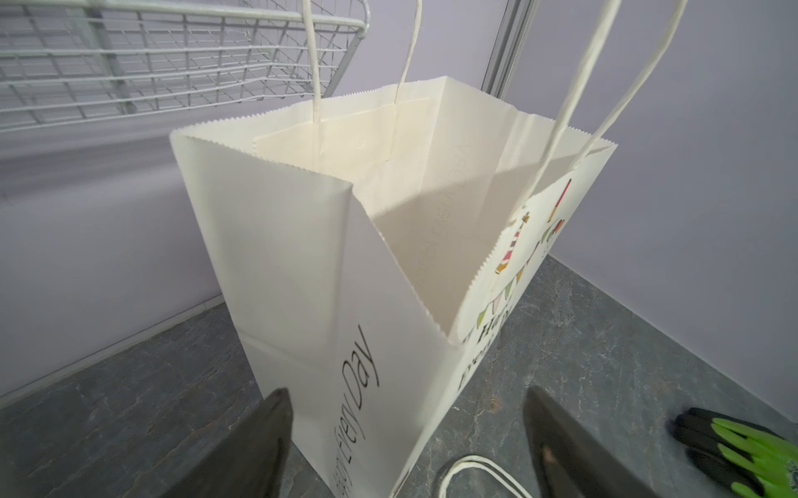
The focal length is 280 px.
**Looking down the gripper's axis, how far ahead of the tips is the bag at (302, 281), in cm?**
4.2

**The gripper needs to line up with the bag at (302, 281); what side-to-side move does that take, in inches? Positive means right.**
-1.7

